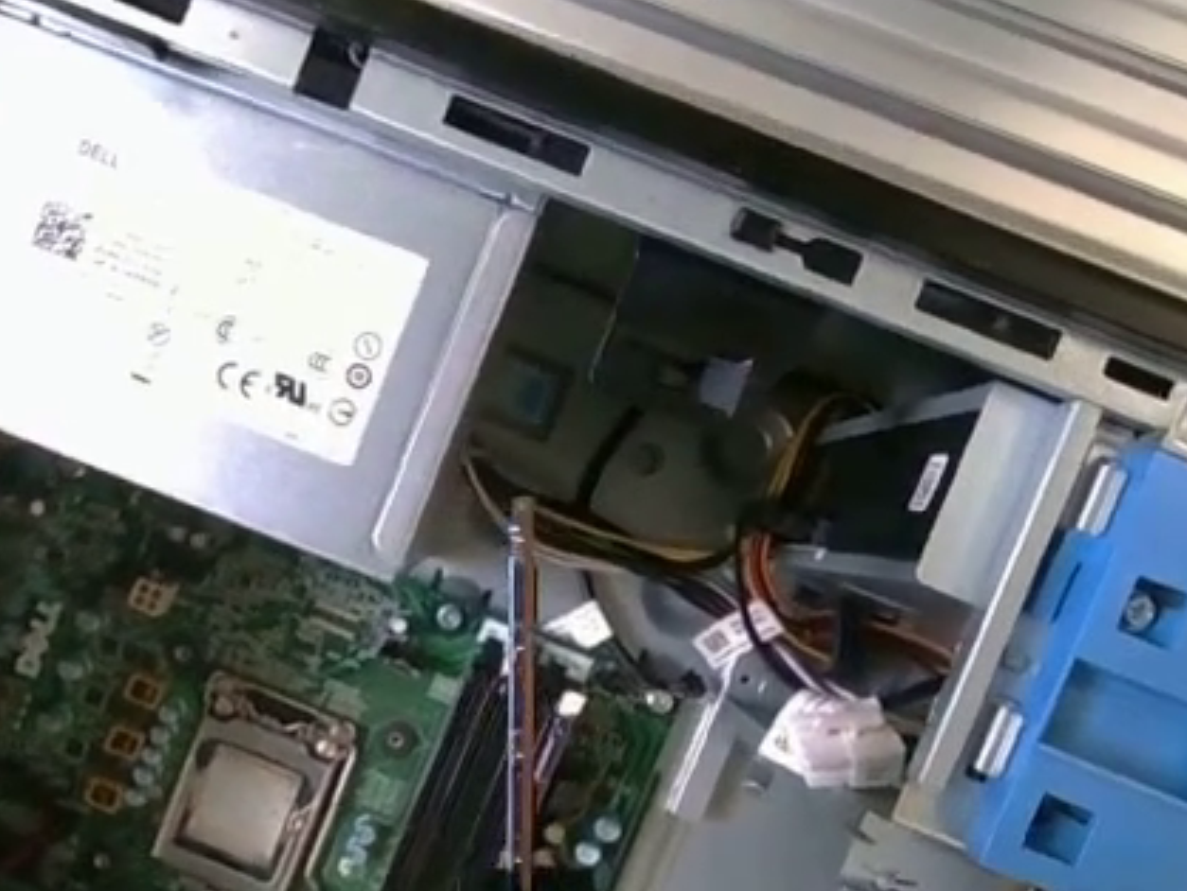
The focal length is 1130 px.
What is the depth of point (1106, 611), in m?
0.200
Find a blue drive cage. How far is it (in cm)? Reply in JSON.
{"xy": [1168, 620], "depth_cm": 20.4}
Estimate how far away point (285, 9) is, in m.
0.202
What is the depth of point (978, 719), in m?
0.212
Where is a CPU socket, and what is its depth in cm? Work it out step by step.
Pixel: (268, 770)
Edge pixels: (216, 885), (291, 698)
Span in pixels = √((291 − 216)² + (885 − 698)²) = 201 px
Real span ≈ 6.6 cm
Depth = focal length × real span / span in pixels = 1130 × 6.6 / 201 = 37.1 cm
